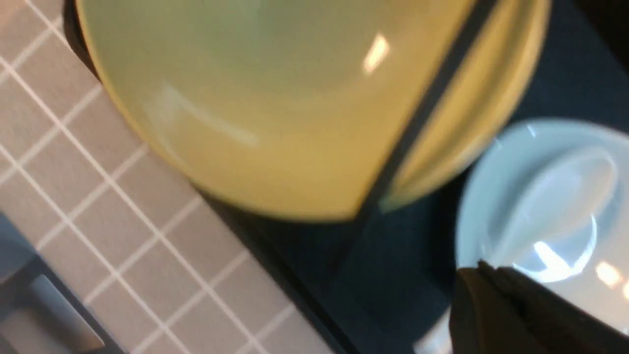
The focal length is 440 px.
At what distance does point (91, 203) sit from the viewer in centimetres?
30.0

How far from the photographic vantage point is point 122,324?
12.06 inches

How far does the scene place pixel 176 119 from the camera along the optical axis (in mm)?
247

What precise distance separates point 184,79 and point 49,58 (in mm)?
105

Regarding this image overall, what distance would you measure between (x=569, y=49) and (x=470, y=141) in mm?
126

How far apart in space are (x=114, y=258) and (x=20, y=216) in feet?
0.228

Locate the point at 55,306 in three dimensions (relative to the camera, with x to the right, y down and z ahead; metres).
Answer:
(-0.183, 0.083, 0.306)

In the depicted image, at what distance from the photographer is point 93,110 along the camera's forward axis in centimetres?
29.5

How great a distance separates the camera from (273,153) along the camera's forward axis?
255 mm

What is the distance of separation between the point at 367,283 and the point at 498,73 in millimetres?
153

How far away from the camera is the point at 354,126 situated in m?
0.266

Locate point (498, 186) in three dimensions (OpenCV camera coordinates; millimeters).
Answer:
(109, 1, 278)

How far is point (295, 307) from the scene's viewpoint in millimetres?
301

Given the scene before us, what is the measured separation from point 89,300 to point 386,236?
0.679 ft

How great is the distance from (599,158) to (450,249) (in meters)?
0.109

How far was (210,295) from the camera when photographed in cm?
30.2

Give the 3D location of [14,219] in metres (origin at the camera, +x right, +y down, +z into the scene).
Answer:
(-0.209, 0.023, 0.302)

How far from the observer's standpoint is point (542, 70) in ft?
0.940
